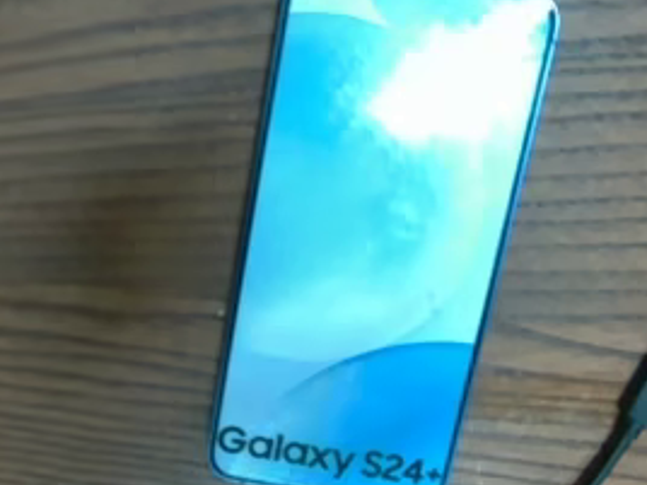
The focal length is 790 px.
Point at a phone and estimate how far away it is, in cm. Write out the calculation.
Position in the image: (411, 66)
Edges: (247, 208), (501, 256)
Size in the image = √((501 − 247)² + (256 − 208)²) = 258 px
Actual size ≈ 7.5 cm
Depth = focal length × actual size / size in the image = 790 × 7.5 / 258 = 23.0 cm
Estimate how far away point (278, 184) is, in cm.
22.5
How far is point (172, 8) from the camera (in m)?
0.22
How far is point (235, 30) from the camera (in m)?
0.22
